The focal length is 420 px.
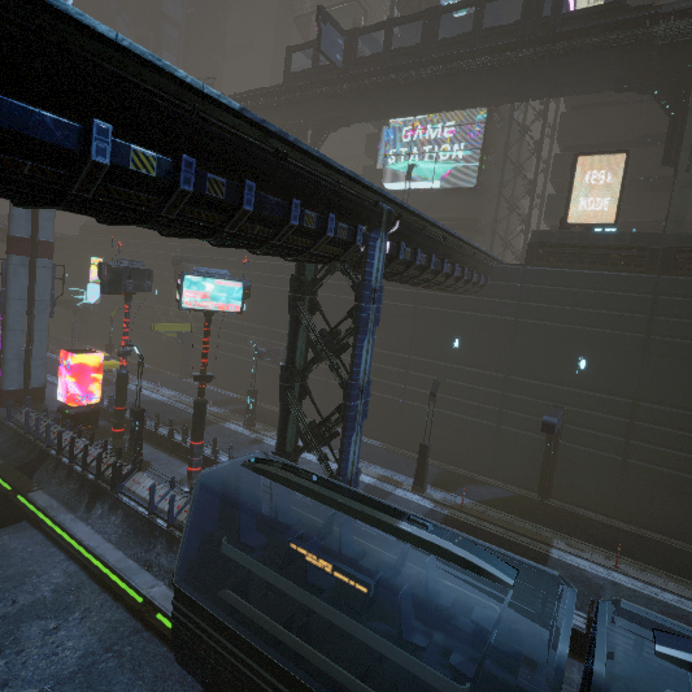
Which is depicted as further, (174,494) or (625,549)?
(625,549)

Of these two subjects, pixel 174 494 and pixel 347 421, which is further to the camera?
pixel 174 494

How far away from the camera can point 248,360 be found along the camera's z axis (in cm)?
3371

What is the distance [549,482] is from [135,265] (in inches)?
940

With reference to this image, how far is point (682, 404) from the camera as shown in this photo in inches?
730

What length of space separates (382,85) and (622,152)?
610 inches

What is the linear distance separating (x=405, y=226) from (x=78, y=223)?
85033 millimetres

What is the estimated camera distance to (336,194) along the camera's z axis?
9.89m

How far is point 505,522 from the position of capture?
1869 cm

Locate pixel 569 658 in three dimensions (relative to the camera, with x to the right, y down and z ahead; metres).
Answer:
(6.25, 8.72, 11.66)

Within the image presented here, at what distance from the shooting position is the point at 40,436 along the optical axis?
2184 centimetres

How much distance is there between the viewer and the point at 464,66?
2403 cm

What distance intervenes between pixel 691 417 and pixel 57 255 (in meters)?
61.7

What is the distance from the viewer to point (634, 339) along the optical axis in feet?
63.2

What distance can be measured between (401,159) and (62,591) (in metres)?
36.6

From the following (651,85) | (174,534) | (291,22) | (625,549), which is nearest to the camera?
(174,534)

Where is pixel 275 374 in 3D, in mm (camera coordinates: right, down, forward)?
(-5317, 2124, 32133)

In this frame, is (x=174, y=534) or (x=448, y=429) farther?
(x=448, y=429)

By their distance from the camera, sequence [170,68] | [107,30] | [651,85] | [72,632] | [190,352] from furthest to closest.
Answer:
[190,352], [651,85], [72,632], [170,68], [107,30]

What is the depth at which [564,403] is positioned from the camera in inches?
832

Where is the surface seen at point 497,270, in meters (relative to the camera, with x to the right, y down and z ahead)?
(8.45, -4.21, 22.62)

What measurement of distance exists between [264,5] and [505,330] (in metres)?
54.7

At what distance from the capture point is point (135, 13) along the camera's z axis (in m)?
60.7
